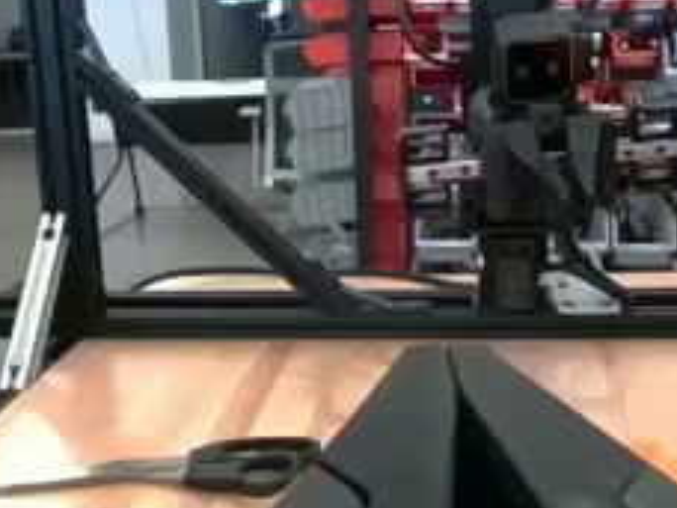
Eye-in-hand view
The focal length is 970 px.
(1) Estimate the true distance between the surface at (75,417) and the surface at (167,426).
Solution: 68 mm
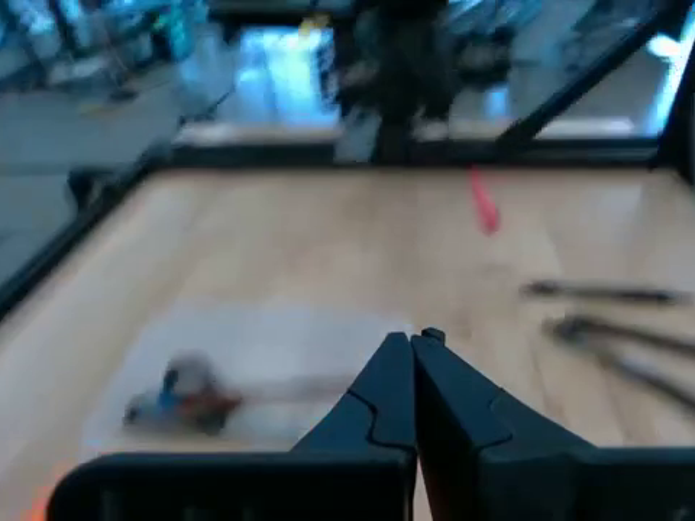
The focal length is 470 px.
(2) Estimate the true distance between the surface at (31,151) and the surface at (310,162).
Solution: 2762 mm
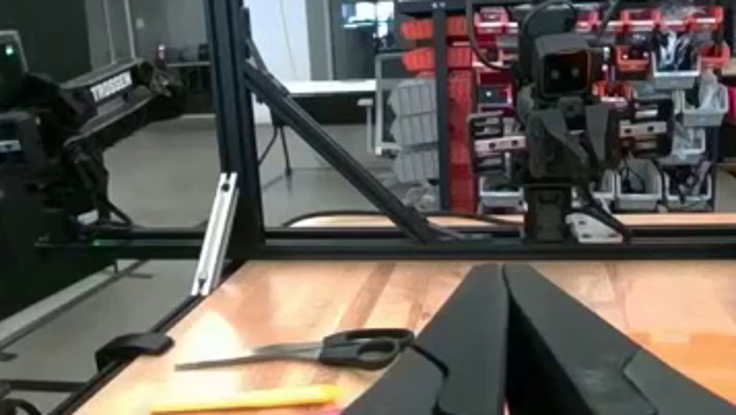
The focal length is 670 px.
(3) Estimate the true distance between the surface at (201,236) and the surface at (405,401).
Solution: 815 mm
